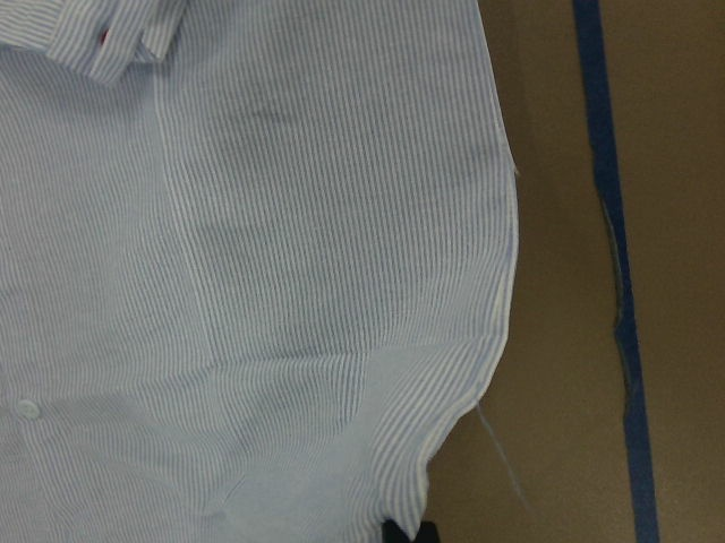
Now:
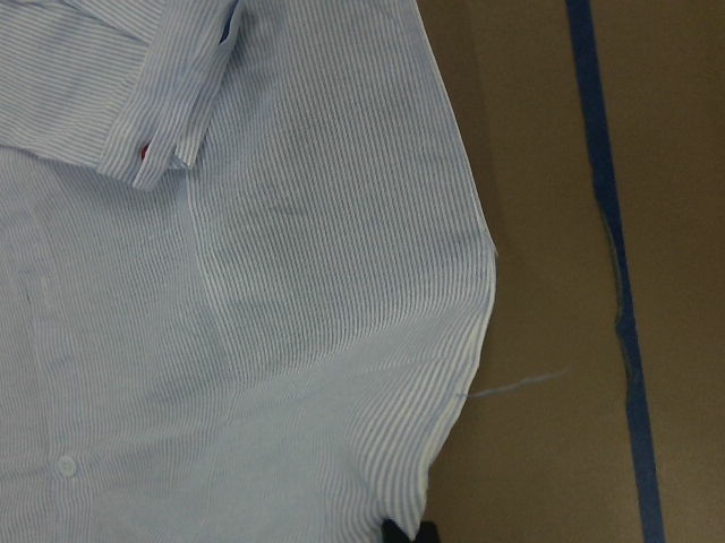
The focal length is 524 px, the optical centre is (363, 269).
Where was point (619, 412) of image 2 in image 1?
[615, 426]
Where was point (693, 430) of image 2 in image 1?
[697, 447]
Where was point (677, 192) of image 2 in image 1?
[686, 181]
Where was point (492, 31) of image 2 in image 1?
out of view
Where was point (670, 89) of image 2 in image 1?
[680, 66]
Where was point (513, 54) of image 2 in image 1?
[508, 21]
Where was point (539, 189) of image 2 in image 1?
[534, 174]
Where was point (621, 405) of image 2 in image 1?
[618, 418]
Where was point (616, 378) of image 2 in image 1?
[614, 388]
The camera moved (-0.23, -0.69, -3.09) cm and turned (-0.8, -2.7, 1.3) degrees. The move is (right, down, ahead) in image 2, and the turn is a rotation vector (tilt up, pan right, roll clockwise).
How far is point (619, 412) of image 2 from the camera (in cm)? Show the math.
In image 1: (615, 426)
Lens distortion: small
Corrected for the turn = (615, 426) rotated by (0.8, 2.7, -1.3) degrees = (649, 416)
Disparity in x = 649 - 619 = 30 px
Pixels from centre = 649 - 363 = 286 px
Depth = (focal length * move right - pixels from centre * move ahead) / disparity = (524 * (-0.23) - 286 * (-3.09)) / 30 = (-120.52 - (-883.74)) / 30 = 763.22 / 30 = 25.4 cm
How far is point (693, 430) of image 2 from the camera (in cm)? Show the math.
In image 1: (697, 447)
Lens distortion: small
Corrected for the turn = (697, 447) rotated by (0.8, 2.7, -1.3) degrees = (735, 436)
Disparity in x = 735 - 693 = 42 px
Pixels from centre = 735 - 363 = 372 px
Depth = (focal length * move right - pixels from centre * move ahead) / disparity = (524 * (-0.23) - 372 * (-3.09)) / 42 = (-120.52 - (-1149.48)) / 42 = 1028.96 / 42 = 24.5 cm
